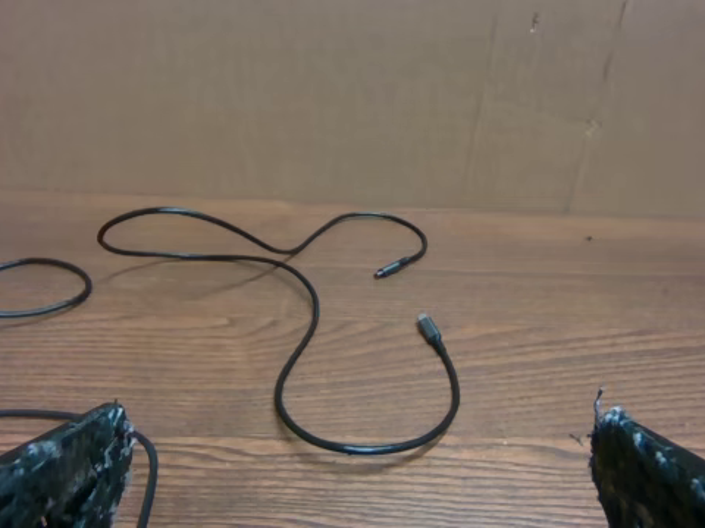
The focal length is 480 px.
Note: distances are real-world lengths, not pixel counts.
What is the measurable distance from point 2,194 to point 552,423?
0.664 meters

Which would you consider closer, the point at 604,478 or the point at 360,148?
the point at 604,478

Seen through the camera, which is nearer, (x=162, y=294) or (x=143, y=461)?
(x=143, y=461)

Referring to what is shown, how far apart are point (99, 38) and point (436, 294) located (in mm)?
464

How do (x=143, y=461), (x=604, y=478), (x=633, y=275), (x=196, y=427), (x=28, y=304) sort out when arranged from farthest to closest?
1. (x=633, y=275)
2. (x=28, y=304)
3. (x=196, y=427)
4. (x=143, y=461)
5. (x=604, y=478)

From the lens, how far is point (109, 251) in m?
0.490

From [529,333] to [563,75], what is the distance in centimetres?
33.5

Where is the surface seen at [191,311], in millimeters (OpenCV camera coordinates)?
(-136, 40, 409)

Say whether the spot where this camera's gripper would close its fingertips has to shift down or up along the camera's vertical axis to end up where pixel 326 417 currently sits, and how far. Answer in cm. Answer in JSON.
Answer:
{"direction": "down", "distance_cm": 6.7}

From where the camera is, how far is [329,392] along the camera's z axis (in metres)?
0.335

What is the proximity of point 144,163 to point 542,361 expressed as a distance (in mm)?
509

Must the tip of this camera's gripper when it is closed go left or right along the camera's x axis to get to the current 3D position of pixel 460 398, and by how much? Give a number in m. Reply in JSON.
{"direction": "right", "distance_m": 0.074}

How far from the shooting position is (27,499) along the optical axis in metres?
0.069

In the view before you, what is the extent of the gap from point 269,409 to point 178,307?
14.7 cm

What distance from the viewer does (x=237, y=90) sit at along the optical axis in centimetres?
56.0

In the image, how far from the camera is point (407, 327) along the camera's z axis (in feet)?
1.322

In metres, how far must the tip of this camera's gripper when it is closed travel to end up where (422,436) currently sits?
0.227

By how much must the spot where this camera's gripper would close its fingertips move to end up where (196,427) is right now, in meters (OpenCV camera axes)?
(-0.101, 0.070, 0.209)

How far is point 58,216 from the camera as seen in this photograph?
0.555 meters

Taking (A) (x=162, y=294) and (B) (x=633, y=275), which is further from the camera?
(B) (x=633, y=275)

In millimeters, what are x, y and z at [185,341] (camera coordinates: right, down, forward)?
(-130, 60, 376)

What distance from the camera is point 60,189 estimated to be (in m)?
0.615

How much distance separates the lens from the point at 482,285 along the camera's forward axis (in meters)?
0.467

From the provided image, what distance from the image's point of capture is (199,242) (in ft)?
1.690

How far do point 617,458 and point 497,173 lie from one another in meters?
0.562

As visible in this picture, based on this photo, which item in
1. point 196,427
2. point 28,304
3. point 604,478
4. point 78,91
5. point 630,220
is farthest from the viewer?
point 630,220

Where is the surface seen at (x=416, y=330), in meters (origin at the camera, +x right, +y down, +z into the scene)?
(0.054, 0.056, 0.399)
